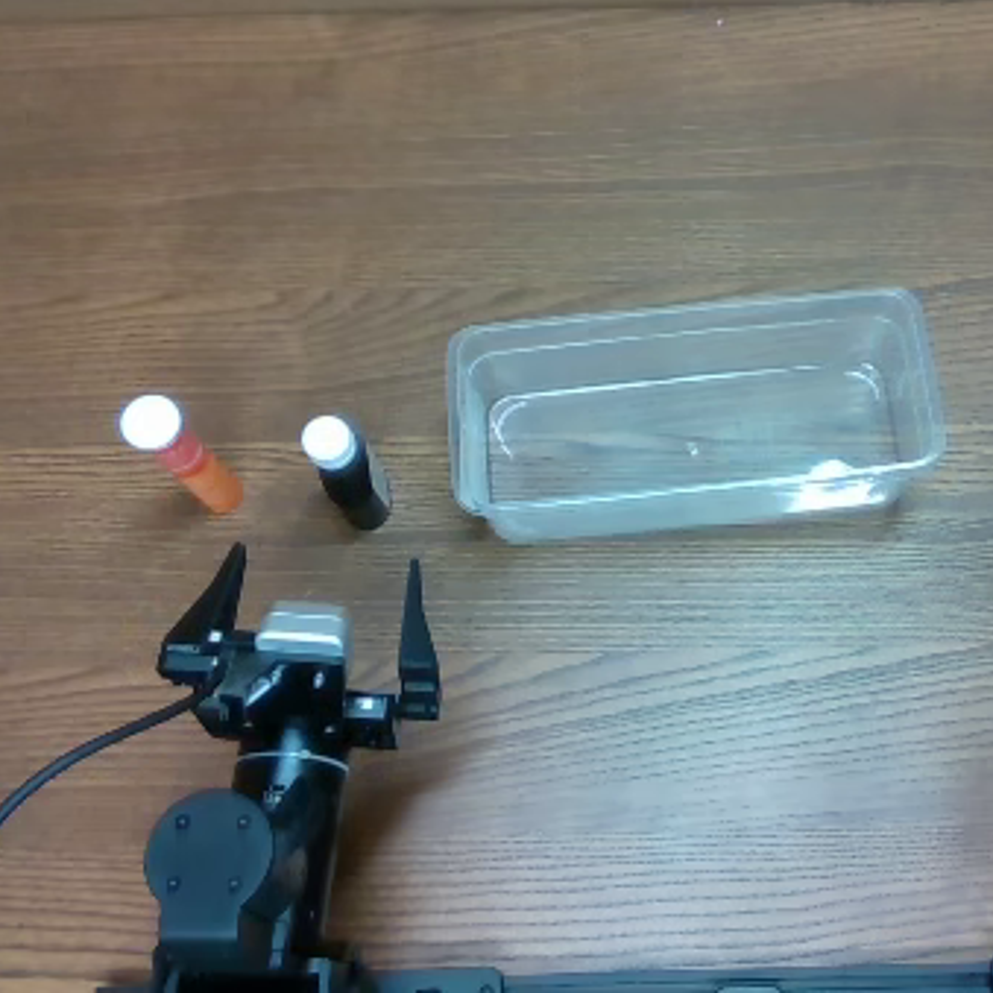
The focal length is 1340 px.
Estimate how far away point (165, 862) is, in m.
0.586
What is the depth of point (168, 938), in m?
0.573
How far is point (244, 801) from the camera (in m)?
0.599
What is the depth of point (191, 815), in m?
0.596
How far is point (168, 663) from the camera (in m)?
0.687
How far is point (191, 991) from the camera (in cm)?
63.6
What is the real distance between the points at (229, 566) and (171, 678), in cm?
6.6
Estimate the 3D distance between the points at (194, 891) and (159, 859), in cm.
2.2
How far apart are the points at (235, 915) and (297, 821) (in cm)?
9.3
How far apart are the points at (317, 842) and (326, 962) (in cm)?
5.9
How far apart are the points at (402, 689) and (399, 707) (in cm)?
2.7
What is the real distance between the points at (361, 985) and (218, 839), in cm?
15.1
